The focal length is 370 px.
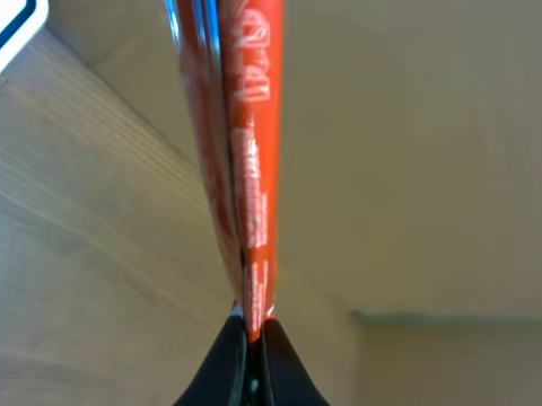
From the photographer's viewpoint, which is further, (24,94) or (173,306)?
(173,306)

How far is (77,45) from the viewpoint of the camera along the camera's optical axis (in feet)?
1.13

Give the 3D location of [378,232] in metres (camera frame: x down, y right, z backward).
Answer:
(0.041, 0.146, -0.504)

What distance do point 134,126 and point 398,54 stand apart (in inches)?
10.56

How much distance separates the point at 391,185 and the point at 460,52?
167 millimetres

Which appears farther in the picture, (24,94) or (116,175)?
(116,175)

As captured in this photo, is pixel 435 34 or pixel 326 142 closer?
pixel 435 34

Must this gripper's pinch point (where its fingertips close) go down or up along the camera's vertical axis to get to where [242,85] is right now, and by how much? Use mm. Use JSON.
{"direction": "up", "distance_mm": 58}

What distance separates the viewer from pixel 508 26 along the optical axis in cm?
27.0

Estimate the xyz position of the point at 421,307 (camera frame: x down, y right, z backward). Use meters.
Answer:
(0.192, 0.276, -0.680)

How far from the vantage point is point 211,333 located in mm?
424

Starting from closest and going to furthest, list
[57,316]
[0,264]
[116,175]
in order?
[0,264], [57,316], [116,175]

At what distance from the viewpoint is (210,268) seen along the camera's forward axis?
44.1 cm

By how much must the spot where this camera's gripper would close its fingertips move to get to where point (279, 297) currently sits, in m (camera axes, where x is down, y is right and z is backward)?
(0.104, 0.016, -0.445)

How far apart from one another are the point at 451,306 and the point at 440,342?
0.10 metres

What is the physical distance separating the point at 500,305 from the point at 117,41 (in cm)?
66.6

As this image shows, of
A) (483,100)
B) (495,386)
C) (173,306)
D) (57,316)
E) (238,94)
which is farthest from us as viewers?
(495,386)

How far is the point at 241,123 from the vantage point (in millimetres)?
75

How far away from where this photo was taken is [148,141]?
0.40 metres

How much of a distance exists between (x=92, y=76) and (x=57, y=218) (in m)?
0.15

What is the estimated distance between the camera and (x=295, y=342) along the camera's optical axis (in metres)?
0.55

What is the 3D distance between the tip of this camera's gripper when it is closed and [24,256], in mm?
270

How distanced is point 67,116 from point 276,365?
343 millimetres

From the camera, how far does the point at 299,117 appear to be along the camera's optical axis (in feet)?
1.22

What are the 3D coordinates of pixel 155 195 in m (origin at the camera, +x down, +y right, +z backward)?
(-0.008, -0.126, -0.394)

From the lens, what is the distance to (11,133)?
29.1 cm

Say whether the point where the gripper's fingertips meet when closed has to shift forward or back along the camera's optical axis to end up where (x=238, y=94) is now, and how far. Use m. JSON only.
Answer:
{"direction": "back", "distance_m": 0.022}
